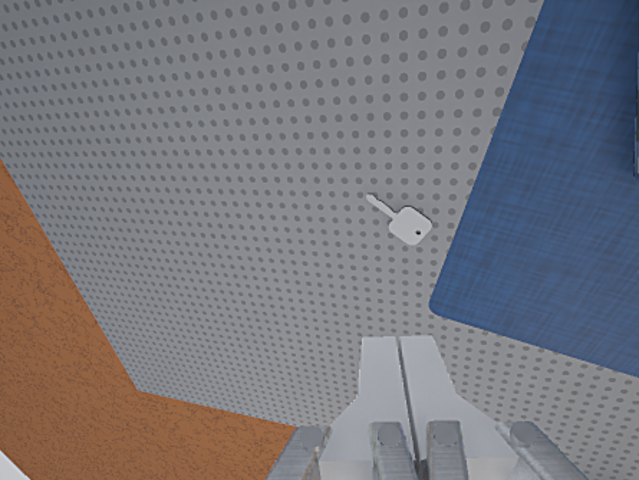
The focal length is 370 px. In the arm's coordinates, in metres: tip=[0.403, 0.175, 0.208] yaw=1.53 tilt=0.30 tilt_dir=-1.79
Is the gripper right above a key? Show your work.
Key: pixel (404, 222)
Where the gripper would land: (444, 144)
Offset right in the image: about -0.024 m
Offset up in the image: about -0.061 m
Image right, in the arm's axes = (cos(yaw), sin(yaw)) = (cos(1.53), sin(1.53)) = (0.041, 0.999)
Image up, in the arm's axes = (-sin(yaw), cos(yaw)) = (-0.999, 0.041)
Move = offset right * image right + offset up * image up = -0.024 * (0.041, 0.999) + (-0.061) * (-0.999, 0.041) = (0.060, -0.026) m
Target = tip + move = (0.403, 0.175) + (0.060, -0.026) = (0.463, 0.149) m
Length of the move = sqrt(0.060^2 + (-0.026)^2) = 0.065 m
Lined up (within 0.02 m)? 0.065 >= 0.02, so no
